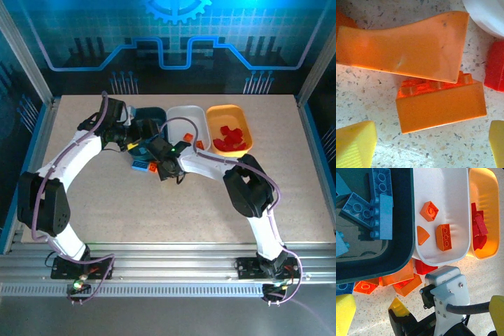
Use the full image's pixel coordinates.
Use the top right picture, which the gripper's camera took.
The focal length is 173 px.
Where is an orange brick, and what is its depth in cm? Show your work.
Location: (440, 105)
Edges: (397, 108), (483, 90)
Size in pixels = √((483 - 397)² + (108 - 90)²) = 88 px
Physical size ≈ 4.8 cm
Distance = focal length × physical size / size in pixels = 173 × 4.8 / 88 = 9.4 cm
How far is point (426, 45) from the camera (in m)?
0.089
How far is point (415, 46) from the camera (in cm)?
8.8
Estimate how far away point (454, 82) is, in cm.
9.2
